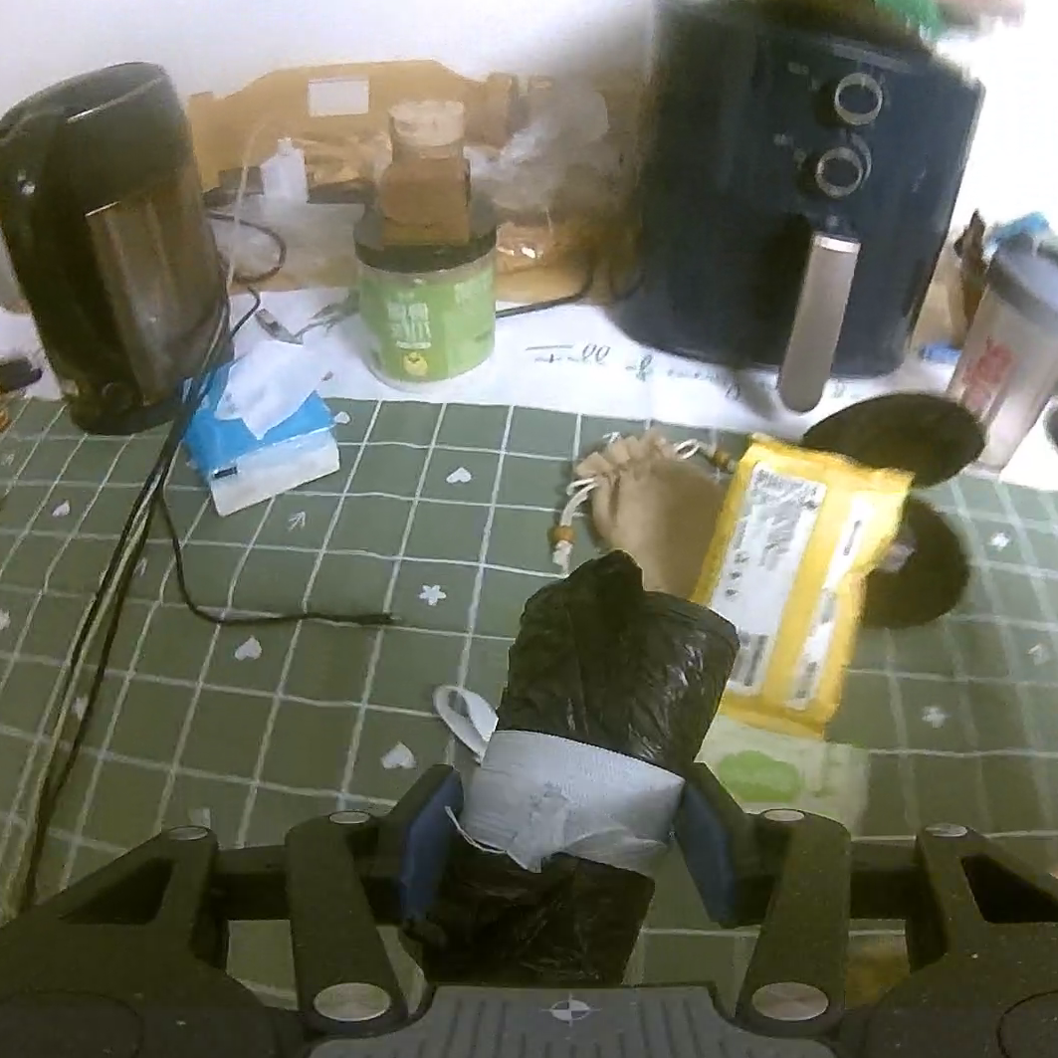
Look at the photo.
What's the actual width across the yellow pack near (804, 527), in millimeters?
about 80 millimeters
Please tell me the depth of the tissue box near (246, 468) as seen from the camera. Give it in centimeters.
about 42.1 centimeters
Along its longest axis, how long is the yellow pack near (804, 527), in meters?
about 0.140 meters
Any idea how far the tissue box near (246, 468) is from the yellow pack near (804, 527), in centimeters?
about 32.5 centimeters
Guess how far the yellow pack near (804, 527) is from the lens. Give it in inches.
about 13.4 inches
